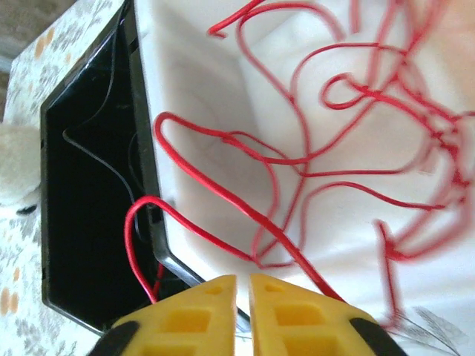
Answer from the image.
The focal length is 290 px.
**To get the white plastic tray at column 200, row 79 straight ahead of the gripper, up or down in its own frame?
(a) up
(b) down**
a

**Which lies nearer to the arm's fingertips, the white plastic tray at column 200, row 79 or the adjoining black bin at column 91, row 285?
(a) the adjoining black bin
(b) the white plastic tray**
b

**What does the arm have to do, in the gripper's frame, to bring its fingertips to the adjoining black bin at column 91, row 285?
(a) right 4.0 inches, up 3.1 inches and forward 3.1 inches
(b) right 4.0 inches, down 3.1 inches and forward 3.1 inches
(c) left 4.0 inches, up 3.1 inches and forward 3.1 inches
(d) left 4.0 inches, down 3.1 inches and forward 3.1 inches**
d

